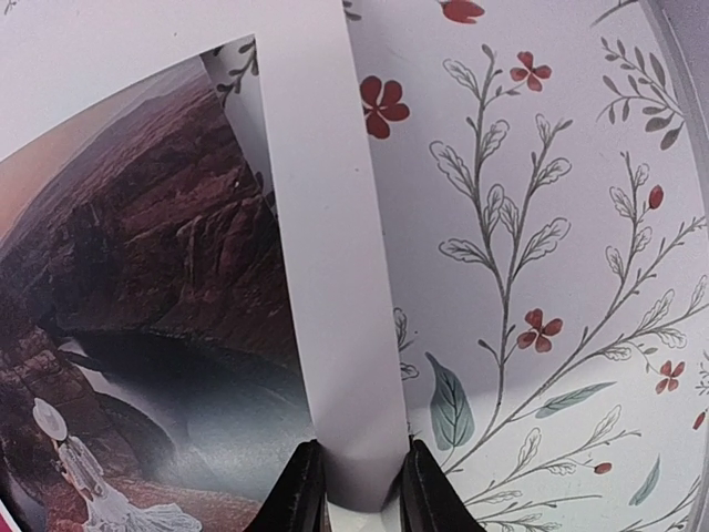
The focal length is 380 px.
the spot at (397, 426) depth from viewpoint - 0.10 metres.
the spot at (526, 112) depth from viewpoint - 0.09 metres.
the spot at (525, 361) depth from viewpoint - 0.10 metres.
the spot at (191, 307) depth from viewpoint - 0.11 metres.
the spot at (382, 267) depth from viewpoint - 0.10 metres.
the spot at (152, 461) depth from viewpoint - 0.12 metres.
